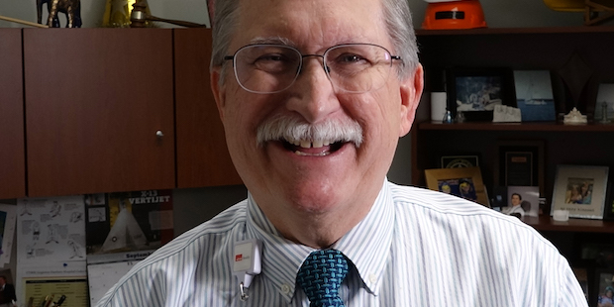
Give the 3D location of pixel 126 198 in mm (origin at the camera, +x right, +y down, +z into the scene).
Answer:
(-639, 159, 2670)

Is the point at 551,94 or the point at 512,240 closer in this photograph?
the point at 512,240

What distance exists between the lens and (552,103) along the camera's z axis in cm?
266

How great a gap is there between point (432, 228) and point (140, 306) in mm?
430

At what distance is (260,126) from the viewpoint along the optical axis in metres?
0.93

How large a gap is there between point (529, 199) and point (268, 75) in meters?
2.00

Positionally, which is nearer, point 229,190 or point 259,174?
point 259,174

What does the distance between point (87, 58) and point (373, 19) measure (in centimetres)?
148

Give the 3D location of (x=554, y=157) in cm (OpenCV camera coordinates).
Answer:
(92, 2, 276)

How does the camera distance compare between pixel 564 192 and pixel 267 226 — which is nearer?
pixel 267 226

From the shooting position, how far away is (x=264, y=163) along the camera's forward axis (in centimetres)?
94

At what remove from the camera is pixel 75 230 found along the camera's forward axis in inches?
104

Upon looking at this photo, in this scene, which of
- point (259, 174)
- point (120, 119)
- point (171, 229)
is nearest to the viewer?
point (259, 174)

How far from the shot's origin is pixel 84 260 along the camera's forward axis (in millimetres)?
2663

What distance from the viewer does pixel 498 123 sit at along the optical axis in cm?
257

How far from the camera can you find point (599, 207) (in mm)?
2562

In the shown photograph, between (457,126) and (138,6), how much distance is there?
112cm

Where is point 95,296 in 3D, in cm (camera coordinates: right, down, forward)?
(-74, 50, 265)

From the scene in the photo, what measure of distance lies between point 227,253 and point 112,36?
139cm

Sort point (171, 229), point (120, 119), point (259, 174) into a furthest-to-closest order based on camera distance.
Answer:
point (171, 229) > point (120, 119) > point (259, 174)

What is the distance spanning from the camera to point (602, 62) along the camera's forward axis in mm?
2673

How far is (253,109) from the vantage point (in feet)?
3.08

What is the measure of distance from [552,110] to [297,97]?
1.96m
